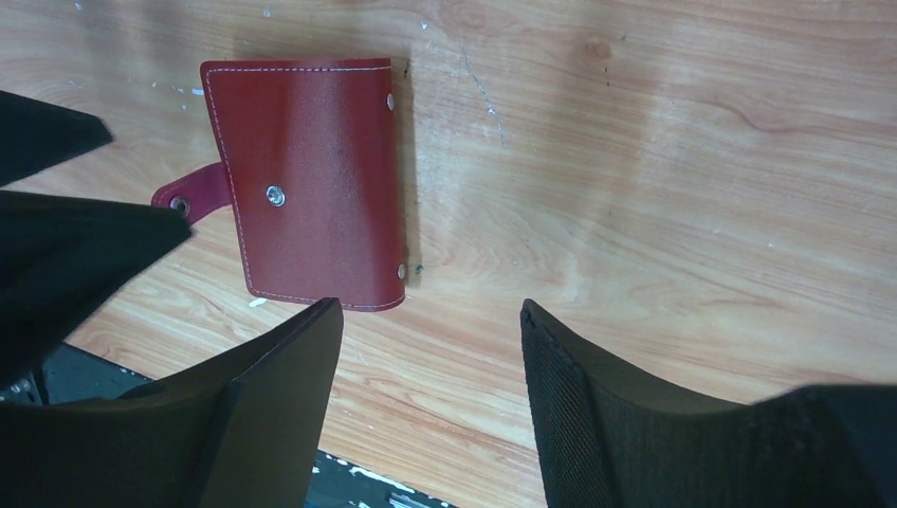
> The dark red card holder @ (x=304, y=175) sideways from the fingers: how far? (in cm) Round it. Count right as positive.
-5
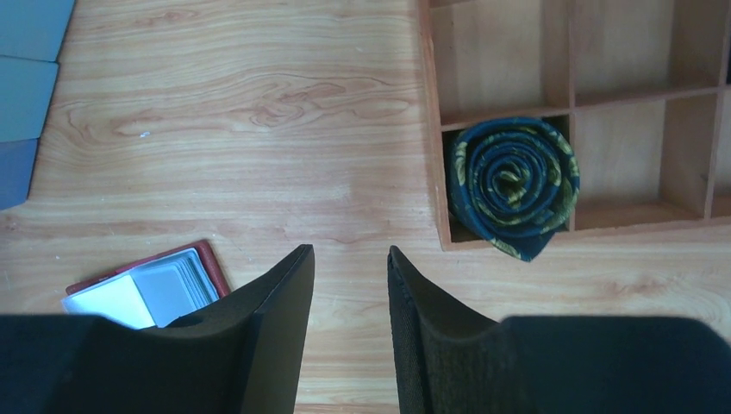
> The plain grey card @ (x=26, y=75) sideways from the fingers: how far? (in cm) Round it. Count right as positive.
-26
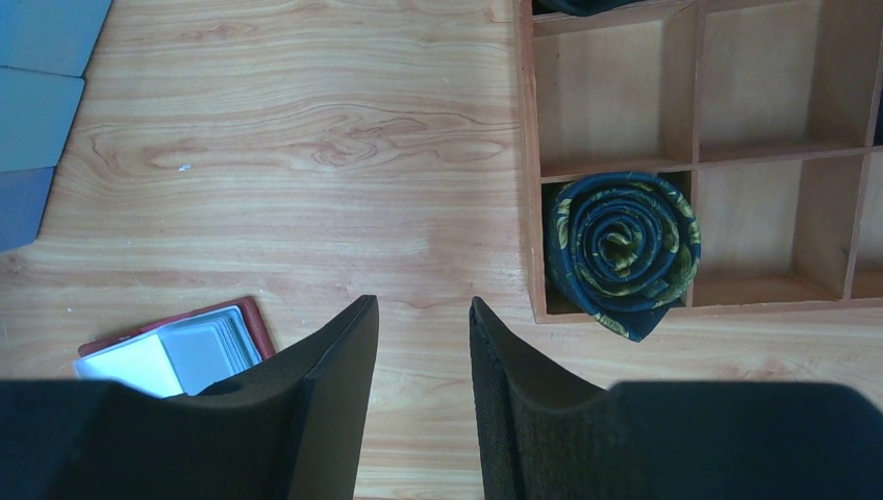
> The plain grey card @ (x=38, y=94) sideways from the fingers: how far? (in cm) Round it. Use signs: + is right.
-25
